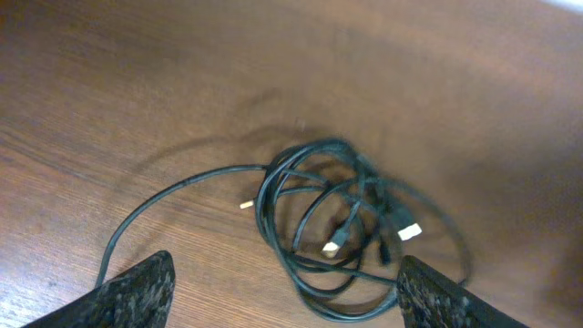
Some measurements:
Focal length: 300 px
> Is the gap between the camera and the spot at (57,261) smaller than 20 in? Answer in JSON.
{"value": true}
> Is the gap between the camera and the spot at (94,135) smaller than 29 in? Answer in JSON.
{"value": true}
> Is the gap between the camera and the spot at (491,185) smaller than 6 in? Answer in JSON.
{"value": false}
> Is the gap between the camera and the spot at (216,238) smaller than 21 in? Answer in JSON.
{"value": true}
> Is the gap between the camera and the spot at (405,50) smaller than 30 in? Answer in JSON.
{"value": true}
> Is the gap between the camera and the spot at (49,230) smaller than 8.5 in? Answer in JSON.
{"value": false}
